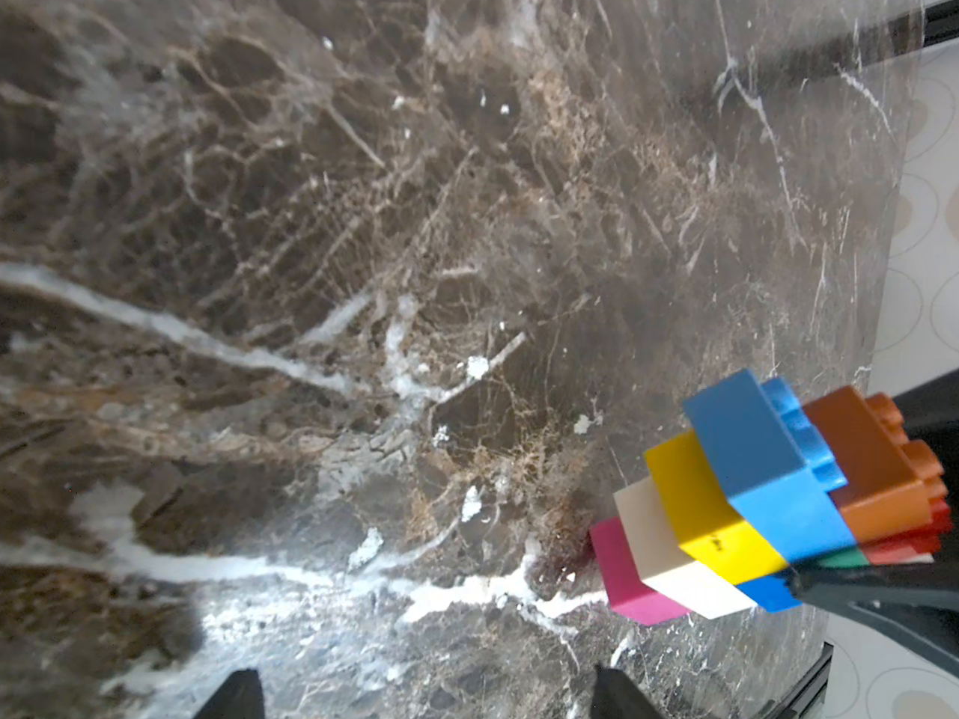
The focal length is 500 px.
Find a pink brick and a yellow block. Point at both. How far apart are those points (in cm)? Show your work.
Pink brick: at (638, 603), depth ≈ 18.3 cm
Yellow block: at (718, 537), depth ≈ 15.0 cm
Offset across the image ≈ 3.2 cm
Depth offset = 18.3 - 15.0 = 3.3 cm
Distance = √(offset across the image² + depth offset²) = √(3.2² + 3.3²) = 4.6 cm
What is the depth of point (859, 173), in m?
0.449
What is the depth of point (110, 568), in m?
0.092
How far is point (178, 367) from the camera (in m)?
0.096
